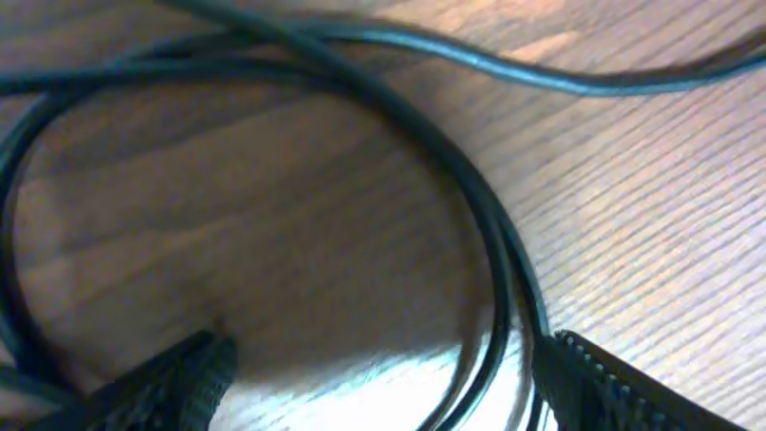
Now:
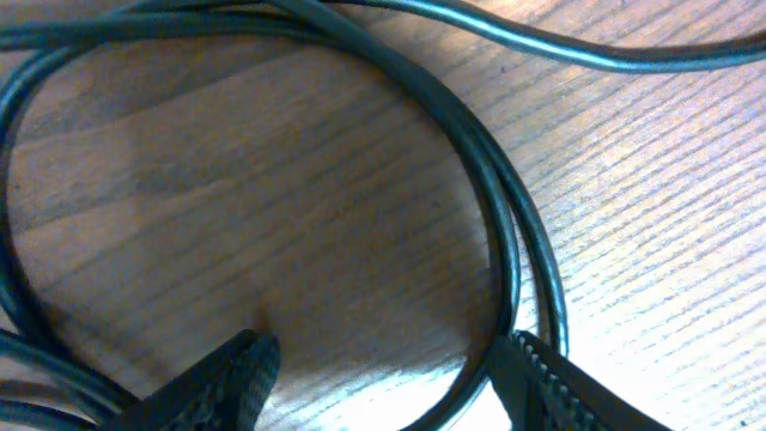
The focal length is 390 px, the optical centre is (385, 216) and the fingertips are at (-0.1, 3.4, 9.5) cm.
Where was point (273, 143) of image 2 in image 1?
[281, 183]
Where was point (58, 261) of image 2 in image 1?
[62, 296]
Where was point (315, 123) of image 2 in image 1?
[321, 165]
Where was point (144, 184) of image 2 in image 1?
[152, 221]
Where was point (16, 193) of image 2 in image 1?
[22, 230]
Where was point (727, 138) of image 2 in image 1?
[721, 155]
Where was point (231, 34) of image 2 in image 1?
[241, 79]
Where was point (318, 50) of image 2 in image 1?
[327, 97]
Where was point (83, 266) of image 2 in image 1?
[88, 300]
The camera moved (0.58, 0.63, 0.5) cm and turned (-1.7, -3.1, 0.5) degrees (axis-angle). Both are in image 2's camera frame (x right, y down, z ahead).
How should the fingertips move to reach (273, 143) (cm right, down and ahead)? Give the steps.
In image 1: (281, 183)
Lens distortion: small
Without the rotation = (281, 183) rotated by (1.7, 3.1, -0.5) degrees = (303, 173)
Disparity in x = 303 − 273 = 30 px
Pixels from centre = 303 − 385 = -82 px
Depth = (focal length × move right − pixels from centre × move ahead) / disparity = (390 × 0.58 − (-82) × 0.5) / 30 = (226.2 − (-41)) / 30 = 267.2 / 30 = 8.9 cm
Right of the camera = (x − centre x) × depth / focal length = (273 − 385) × 8.9 / 390 = -2.6 cm
Down from the camera = (y − centre y) × depth / focal length = (143 − 216) × 8.9 / 390 = -1.7 cm
Offset = (right, down, depth) − fingertips = (-2.6, -1.7, 8.9) − (-0.1, 3.4, 9.5) = (-2.5, -5.1, -0.6) cm
Between the fingers? no
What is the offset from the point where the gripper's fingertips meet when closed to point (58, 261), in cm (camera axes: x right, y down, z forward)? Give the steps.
In image 1: (62, 296)
Lens distortion: small
Without the rotation = (62, 296) rotated by (1.7, 3.1, -0.5) degrees = (98, 284)
Disparity in x = 98 − 58 = 40 px
Pixels from centre = 98 − 385 = -287 px
Depth = (focal length × move right − pixels from centre × move ahead) / disparity = (390 × 0.58 − (-287) × 0.5) / 40 = (226.2 − (-143.5)) / 40 = 369.7 / 40 = 9.2 cm
Right of the camera = (x − centre x) × depth / focal length = (58 − 385) × 9.2 / 390 = -7.7 cm
Down from the camera = (y − centre y) × depth / focal length = (261 − 216) × 9.2 / 390 = 1.1 cm
Offset = (right, down, depth) − fingertips = (-7.7, 1.1, 9.2) − (-0.1, 3.4, 9.5) = (-7.6, -2.3, -0.3) cm
Between the fingers? no
